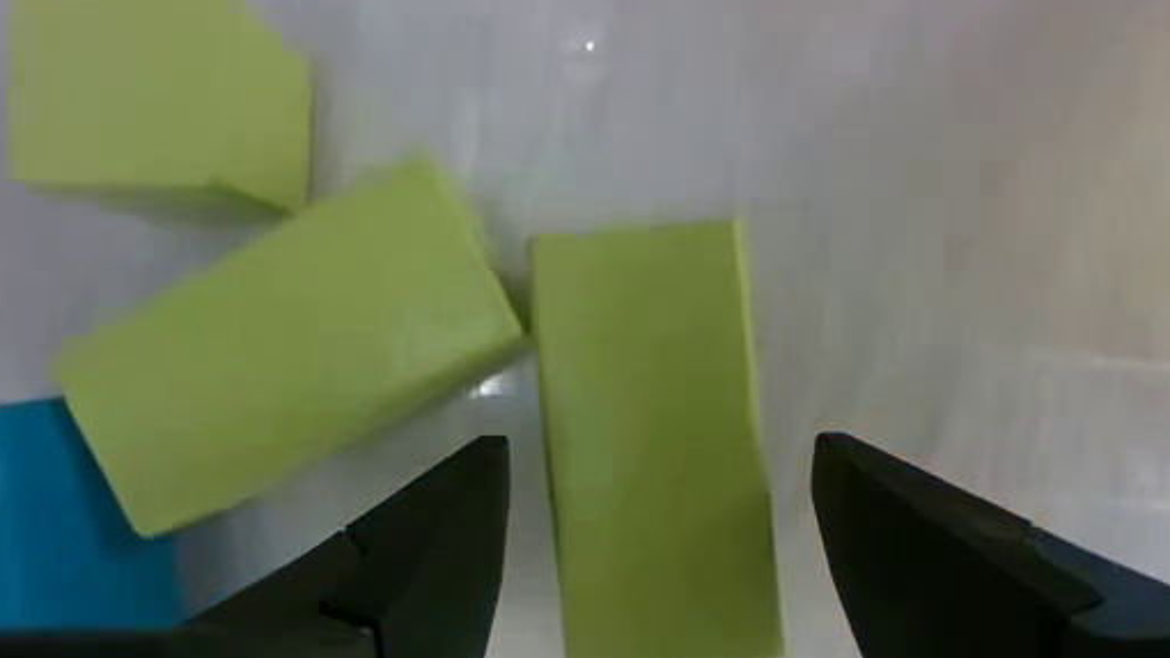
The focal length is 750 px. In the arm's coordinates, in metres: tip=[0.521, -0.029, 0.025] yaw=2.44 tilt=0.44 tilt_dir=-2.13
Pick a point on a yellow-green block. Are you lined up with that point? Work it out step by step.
Yellow-green block: at (650, 445)
Going straight down, the gripper lands at: (680, 476)
Offset right in the picture ≈ -0.004 m
Offset up in the picture ≈ 0.005 m
Picture right, in the arm's axes = (cos(yaw), sin(yaw)) = (cos(2.44), sin(2.44)) = (-0.764, 0.645)
Picture up, in the arm's axes = (-sin(yaw), cos(yaw)) = (-0.645, -0.764)
Move = offset right * picture right + offset up * picture up = -0.004 * (-0.764, 0.645) + 0.005 * (-0.645, -0.764) = (0.000, -0.006) m
New position = tip + move = (0.521, -0.029) + (0.000, -0.006) = (0.521, -0.035) m
Distance to move = sqrt(0.000^2 + (-0.006)^2) = 0.006 m
Lined up (within 0.02 m)? 0.006 < 0.02, so yes
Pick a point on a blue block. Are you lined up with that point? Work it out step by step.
Blue block: at (28, 512)
Going straight down, the gripper lands at: (680, 476)
Offset right in the picture ≈ -0.093 m
Offset up in the picture ≈ -0.005 m
Picture right, in the arm's axes = (cos(yaw), sin(yaw)) = (cos(2.44), sin(2.44)) = (-0.764, 0.645)
Picture up, in the arm's axes = (-sin(yaw), cos(yaw)) = (-0.645, -0.764)
Move = offset right * picture right + offset up * picture up = -0.093 * (-0.764, 0.645) + (-0.005) * (-0.645, -0.764) = (0.074, -0.056) m
New position = tip + move = (0.521, -0.029) + (0.074, -0.056) = (0.595, -0.085) m
Distance to move = sqrt(0.074^2 + (-0.056)^2) = 0.093 m
Lined up (within 0.02 m)? 0.093 >= 0.02, so no
